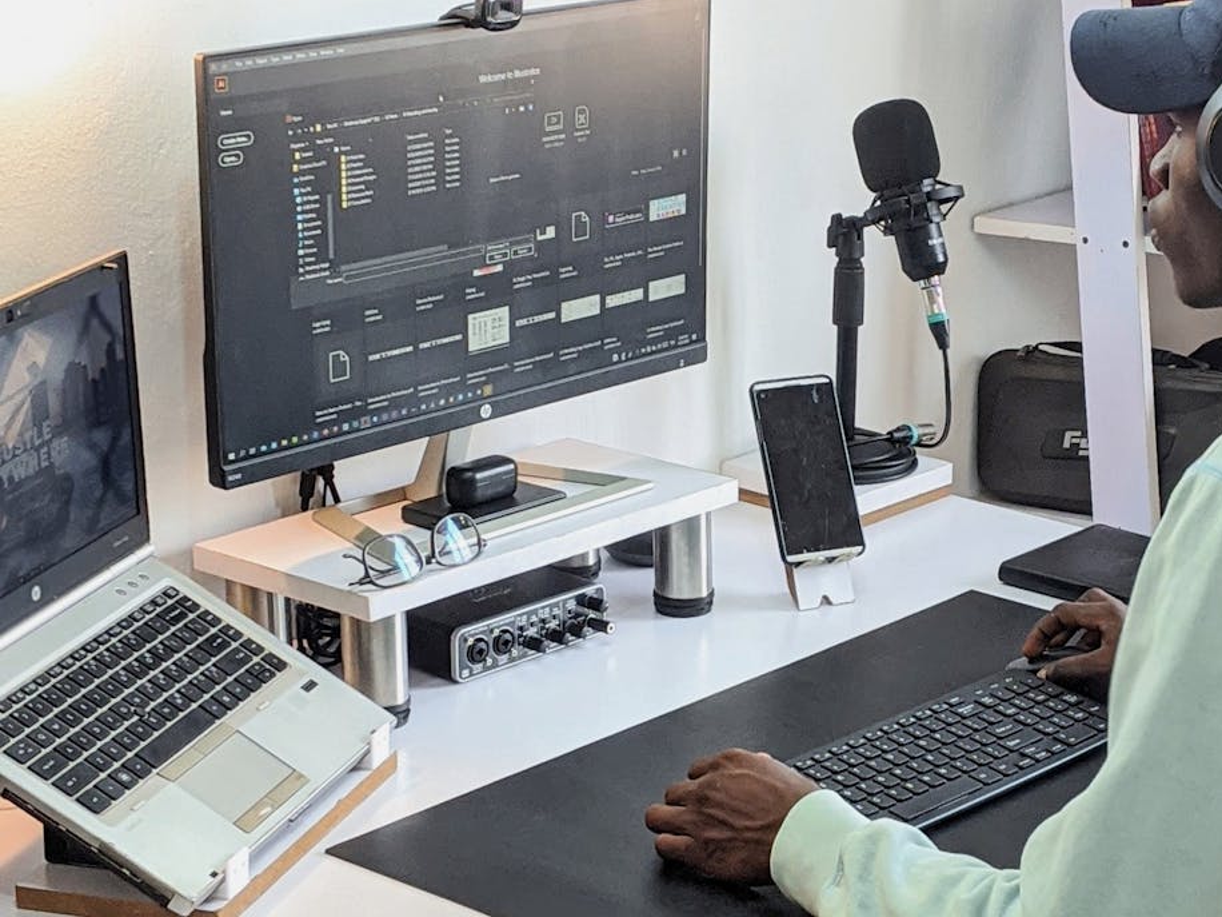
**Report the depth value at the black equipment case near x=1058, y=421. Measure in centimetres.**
334.7

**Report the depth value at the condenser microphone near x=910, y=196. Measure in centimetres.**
286.7

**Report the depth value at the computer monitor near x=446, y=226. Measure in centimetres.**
251.2

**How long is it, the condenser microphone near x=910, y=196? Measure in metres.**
0.228

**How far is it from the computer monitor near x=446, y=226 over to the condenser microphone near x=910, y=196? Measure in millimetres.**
521

